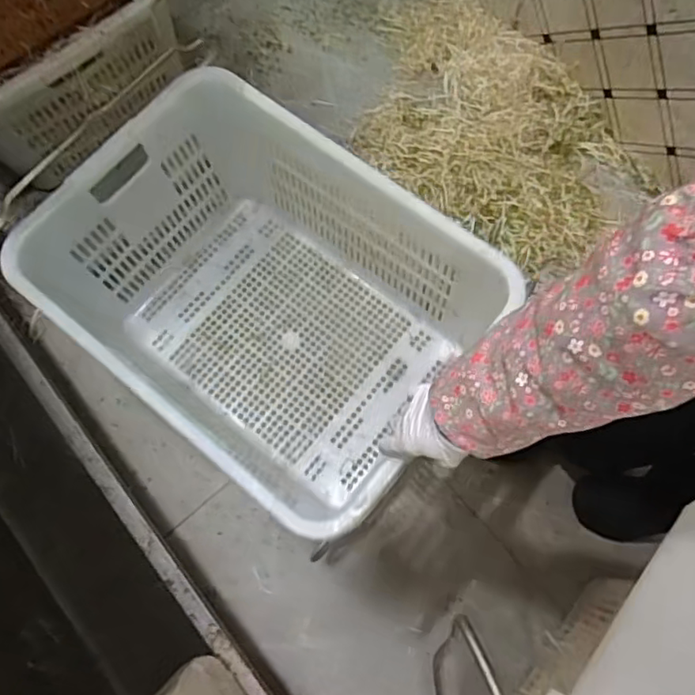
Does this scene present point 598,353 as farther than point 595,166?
No

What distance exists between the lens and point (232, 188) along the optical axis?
1088 millimetres

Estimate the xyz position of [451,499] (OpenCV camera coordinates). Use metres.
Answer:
(0.181, 0.263, 1.030)

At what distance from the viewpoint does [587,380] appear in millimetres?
375

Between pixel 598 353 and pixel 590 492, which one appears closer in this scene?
pixel 598 353

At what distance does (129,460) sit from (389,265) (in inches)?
21.78

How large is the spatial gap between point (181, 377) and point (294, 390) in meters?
0.198

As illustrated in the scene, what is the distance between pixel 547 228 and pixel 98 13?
837mm

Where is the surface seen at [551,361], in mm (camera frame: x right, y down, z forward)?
(135, 9, 391)

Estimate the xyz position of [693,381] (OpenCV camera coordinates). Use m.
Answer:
(0.189, 0.019, 0.320)

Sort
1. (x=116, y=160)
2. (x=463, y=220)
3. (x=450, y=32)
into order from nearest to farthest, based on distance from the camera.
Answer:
(x=116, y=160)
(x=463, y=220)
(x=450, y=32)

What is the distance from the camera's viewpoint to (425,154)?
45.93 inches

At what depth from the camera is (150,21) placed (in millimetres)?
930

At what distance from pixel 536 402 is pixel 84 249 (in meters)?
0.746

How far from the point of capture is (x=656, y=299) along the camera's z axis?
30.4 cm

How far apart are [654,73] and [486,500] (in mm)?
807

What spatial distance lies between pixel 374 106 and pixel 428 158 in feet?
0.540

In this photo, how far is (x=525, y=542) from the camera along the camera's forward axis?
102.8cm

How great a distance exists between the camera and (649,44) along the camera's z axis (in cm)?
100.7

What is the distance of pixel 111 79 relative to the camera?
98.7 cm

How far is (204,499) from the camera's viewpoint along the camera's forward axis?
3.390 ft

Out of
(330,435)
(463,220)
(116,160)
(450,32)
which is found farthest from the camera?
(450,32)

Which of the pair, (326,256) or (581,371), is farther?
(326,256)
